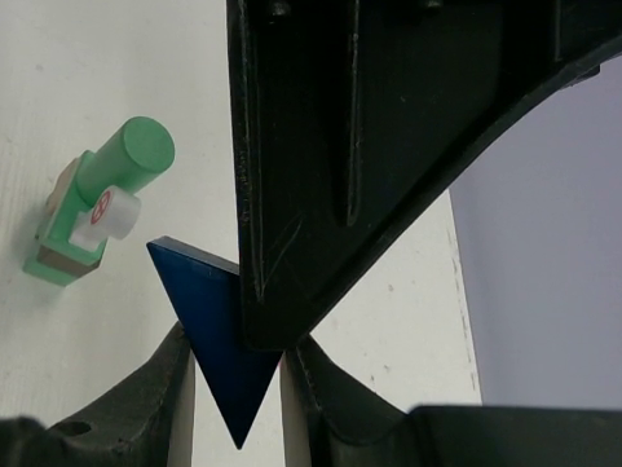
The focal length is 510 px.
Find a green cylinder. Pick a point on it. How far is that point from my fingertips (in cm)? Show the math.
Where the fingertips would meet: at (242, 320), depth ≈ 14.9 cm
Green cylinder: at (137, 153), depth ≈ 23.9 cm
Ahead = object depth - fingertip depth = 23.9 - 14.9 = 9.0 cm
Right of the fingertips ≈ -5.0 cm
Down from the fingertips ≈ -6.8 cm
Straight-line distance = √(ahead² + right² + down²) = √(9.0² + (-5.0)² + (-6.8)²) = 12.3 cm
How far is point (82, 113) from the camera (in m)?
0.38
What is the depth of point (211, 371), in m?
0.13
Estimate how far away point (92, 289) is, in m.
0.35
